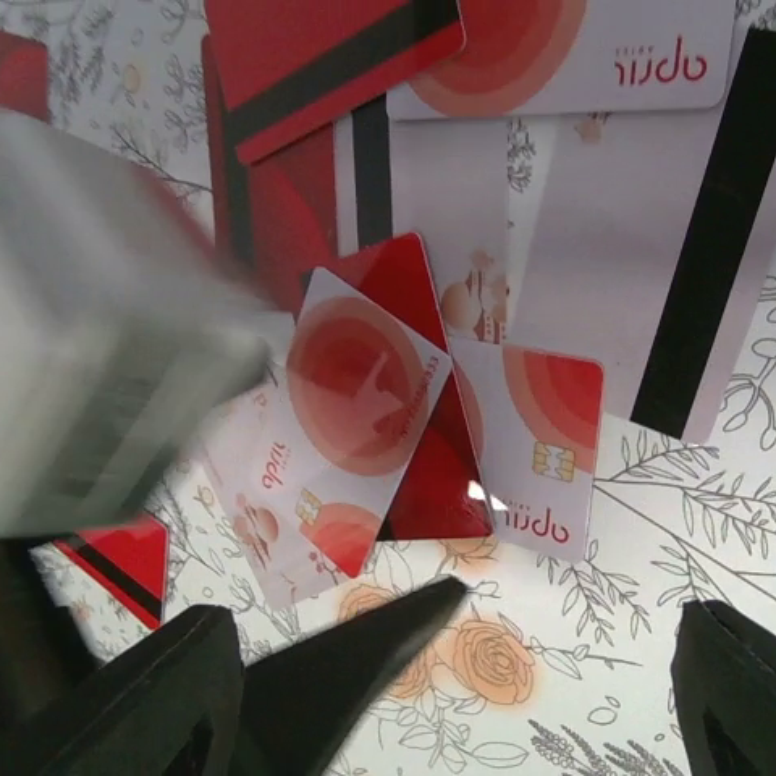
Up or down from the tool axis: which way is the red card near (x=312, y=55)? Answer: up
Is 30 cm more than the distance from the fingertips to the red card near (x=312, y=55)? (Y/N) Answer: Y
